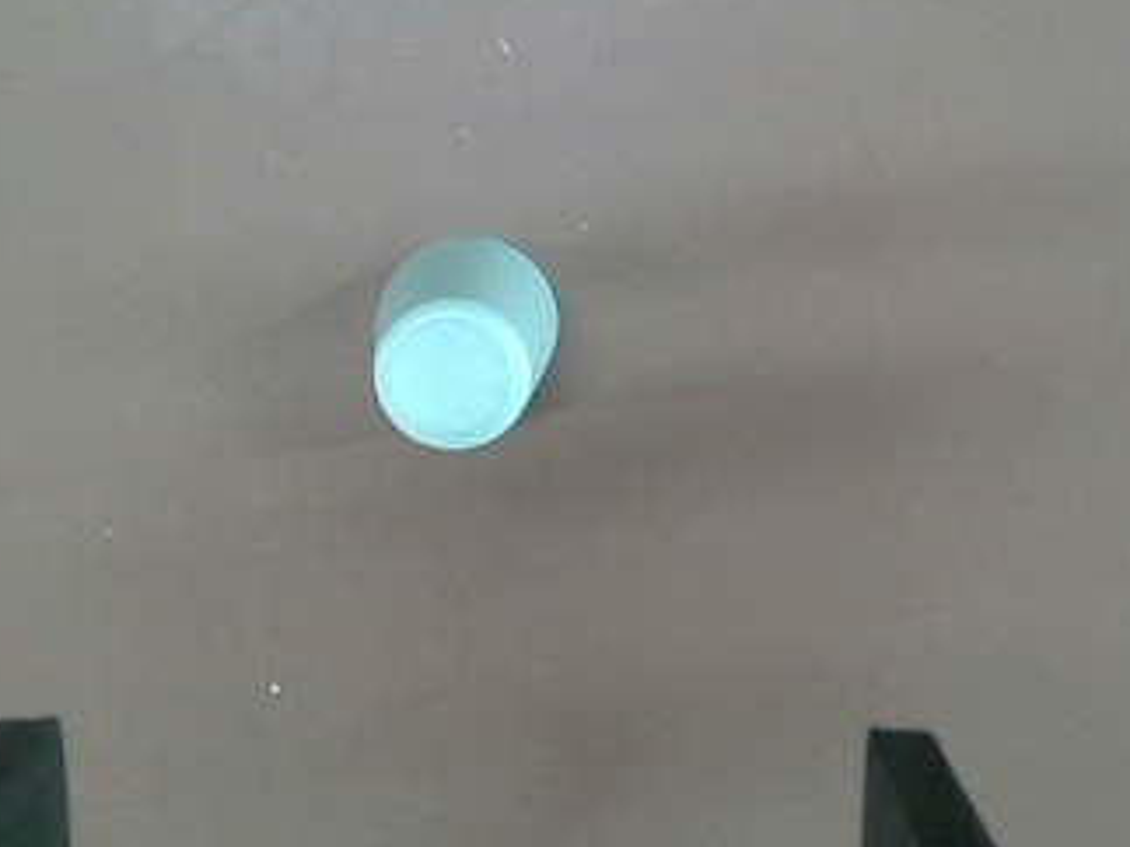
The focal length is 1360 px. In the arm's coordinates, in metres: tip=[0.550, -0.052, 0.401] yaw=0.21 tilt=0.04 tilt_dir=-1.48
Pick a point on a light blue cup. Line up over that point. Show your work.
Light blue cup: at (470, 313)
Where the gripper would land: (538, 257)
Offset right in the image ≈ -0.022 m
Offset up in the image ≈ -0.007 m
Image right, in the arm's axes = (cos(yaw), sin(yaw)) = (cos(0.21), sin(0.21)) = (0.978, 0.208)
Image up, in the arm's axes = (-sin(yaw), cos(yaw)) = (-0.208, 0.978)
Move = offset right × image right + offset up × image up = -0.022 × (0.978, 0.208) + (-0.007) × (-0.208, 0.978) = (-0.020, -0.011) m
New position = tip + move = (0.550, -0.052) + (-0.020, -0.011) = (0.530, -0.063) m
Length of the move = √((-0.020)² + (-0.011)²) = 0.023 m
Lined up before moving (within 0.02 m)? 0.023 ≥ 0.02, so no
